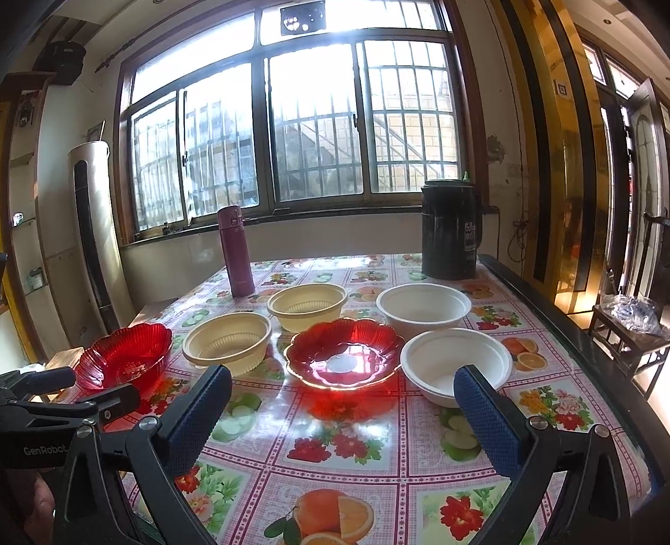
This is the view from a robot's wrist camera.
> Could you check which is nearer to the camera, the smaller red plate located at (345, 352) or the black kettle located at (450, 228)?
The smaller red plate is closer to the camera.
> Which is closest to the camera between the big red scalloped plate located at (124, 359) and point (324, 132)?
The big red scalloped plate located at (124, 359).
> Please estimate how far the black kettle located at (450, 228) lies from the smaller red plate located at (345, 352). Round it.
Around 41 centimetres.
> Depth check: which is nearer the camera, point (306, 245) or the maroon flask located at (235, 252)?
The maroon flask located at (235, 252) is in front.
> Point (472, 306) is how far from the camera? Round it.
48 centimetres from the camera.
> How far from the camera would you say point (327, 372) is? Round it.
Roughly 34 centimetres.
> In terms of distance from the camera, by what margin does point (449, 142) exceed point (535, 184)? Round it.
by 31 centimetres
